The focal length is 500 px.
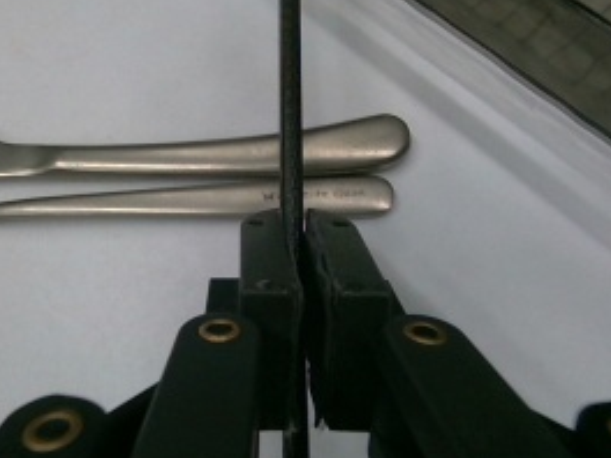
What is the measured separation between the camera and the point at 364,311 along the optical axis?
7.7 cm

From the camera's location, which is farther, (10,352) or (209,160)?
(209,160)

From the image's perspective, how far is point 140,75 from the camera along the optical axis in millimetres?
165

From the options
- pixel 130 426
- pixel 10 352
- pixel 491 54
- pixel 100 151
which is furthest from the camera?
pixel 491 54

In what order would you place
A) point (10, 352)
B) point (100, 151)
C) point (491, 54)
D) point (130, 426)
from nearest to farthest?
point (130, 426) → point (10, 352) → point (100, 151) → point (491, 54)

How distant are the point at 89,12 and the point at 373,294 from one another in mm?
161

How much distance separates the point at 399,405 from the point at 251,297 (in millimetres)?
25

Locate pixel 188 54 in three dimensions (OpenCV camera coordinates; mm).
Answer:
(-41, -61, 170)

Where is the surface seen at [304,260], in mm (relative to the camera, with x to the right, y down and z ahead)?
(-1, 6, 98)

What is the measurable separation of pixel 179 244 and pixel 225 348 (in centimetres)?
8.0

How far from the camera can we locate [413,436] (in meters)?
0.062

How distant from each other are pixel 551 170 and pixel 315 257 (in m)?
0.103

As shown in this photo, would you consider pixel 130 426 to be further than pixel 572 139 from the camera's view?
No

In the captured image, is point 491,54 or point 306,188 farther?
point 491,54

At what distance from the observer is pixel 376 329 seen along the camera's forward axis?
77mm

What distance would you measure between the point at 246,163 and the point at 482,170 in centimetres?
7.1

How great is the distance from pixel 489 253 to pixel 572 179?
3.7 cm

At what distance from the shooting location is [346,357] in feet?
0.255

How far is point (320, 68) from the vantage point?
17.0 centimetres

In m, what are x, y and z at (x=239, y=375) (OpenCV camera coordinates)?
(-0.008, 0.018, 0.062)

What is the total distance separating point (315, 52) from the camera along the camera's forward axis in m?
0.173

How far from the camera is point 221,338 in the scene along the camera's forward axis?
69mm

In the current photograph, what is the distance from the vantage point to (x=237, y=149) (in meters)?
0.152
